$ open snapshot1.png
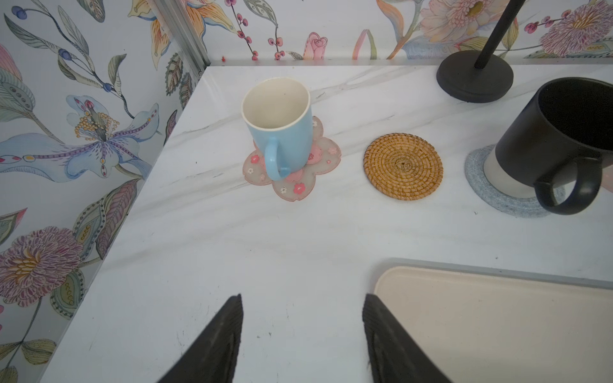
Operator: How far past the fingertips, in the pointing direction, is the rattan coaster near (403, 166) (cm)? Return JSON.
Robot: {"value_cm": 22.6}
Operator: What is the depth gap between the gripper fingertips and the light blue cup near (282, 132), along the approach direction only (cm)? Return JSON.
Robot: {"value_cm": 17.4}
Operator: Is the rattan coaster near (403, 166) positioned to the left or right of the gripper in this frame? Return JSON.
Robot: {"value": "right"}
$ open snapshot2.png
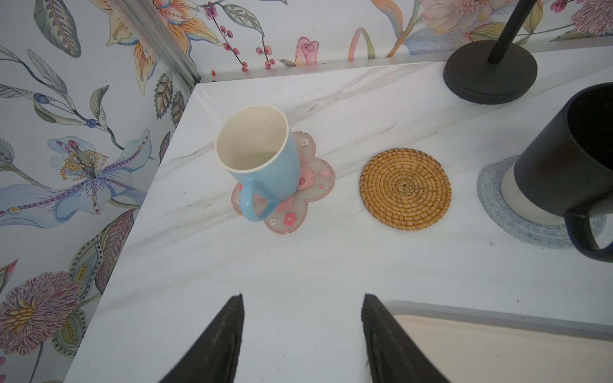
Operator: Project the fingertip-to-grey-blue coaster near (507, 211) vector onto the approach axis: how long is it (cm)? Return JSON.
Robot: {"value_cm": 13.7}
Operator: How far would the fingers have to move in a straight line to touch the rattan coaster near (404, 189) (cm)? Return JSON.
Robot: {"value_cm": 22.6}
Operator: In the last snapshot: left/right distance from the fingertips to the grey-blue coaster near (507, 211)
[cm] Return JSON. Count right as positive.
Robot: {"right_cm": 22.9}
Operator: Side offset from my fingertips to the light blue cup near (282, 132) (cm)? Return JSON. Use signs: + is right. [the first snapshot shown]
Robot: {"right_cm": -2.0}
